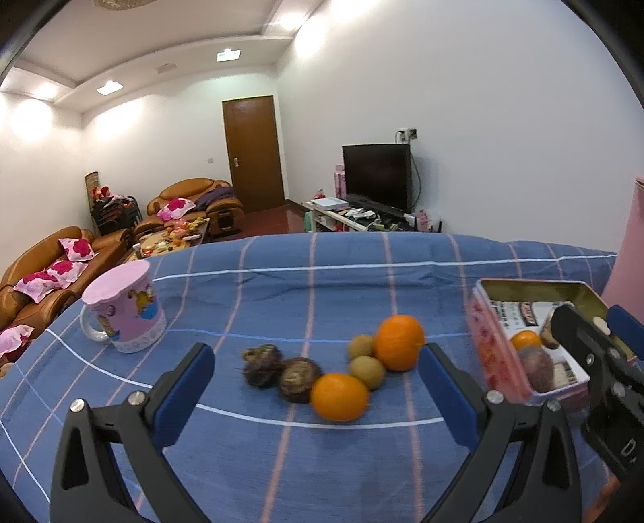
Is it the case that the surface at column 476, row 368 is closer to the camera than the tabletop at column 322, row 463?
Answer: no
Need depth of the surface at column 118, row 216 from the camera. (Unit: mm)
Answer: 2735 mm
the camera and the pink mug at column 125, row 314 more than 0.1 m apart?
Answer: yes
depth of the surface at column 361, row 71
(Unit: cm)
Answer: 150.0 cm
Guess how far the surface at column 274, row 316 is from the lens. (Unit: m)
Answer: 0.264 m
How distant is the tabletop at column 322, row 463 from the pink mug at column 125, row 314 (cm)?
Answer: 23.8 cm
